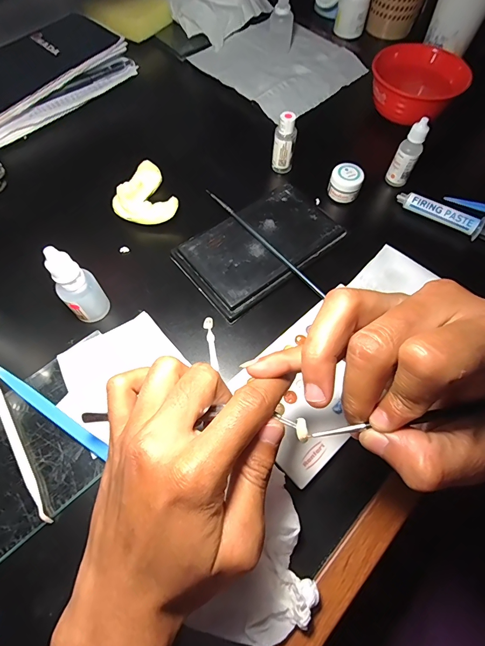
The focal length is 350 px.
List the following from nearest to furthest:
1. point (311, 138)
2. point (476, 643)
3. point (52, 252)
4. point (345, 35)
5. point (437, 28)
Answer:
point (52, 252) < point (476, 643) < point (437, 28) < point (345, 35) < point (311, 138)

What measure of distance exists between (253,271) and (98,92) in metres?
0.337

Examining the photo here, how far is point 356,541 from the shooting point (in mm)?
234

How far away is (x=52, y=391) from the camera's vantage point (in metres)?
0.275

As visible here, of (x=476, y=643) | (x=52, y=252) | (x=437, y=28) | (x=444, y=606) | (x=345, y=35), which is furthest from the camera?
(x=345, y=35)

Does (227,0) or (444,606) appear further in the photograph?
(227,0)

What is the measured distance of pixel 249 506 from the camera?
0.165 m

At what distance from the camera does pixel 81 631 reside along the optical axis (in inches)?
6.14

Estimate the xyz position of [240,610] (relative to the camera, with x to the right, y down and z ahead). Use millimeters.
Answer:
(-1, 174, 209)

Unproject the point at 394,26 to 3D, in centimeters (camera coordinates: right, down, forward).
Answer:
(22.5, -43.8, 51.2)

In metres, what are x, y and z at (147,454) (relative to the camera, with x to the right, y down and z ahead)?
(-0.044, 0.061, 0.160)

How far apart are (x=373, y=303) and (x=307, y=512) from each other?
0.570ft

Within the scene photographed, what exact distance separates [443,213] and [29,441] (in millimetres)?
426

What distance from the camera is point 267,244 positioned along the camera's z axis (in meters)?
0.330

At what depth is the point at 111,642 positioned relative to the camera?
5.94 inches

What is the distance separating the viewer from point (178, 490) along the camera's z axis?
0.149 meters

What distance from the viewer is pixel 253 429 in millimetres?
166

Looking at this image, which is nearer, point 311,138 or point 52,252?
point 52,252

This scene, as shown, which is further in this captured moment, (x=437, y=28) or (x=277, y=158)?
(x=437, y=28)

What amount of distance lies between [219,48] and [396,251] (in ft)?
1.283

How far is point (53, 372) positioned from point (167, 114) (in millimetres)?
414

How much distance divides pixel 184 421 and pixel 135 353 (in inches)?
5.46

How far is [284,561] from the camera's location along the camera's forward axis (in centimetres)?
22.6
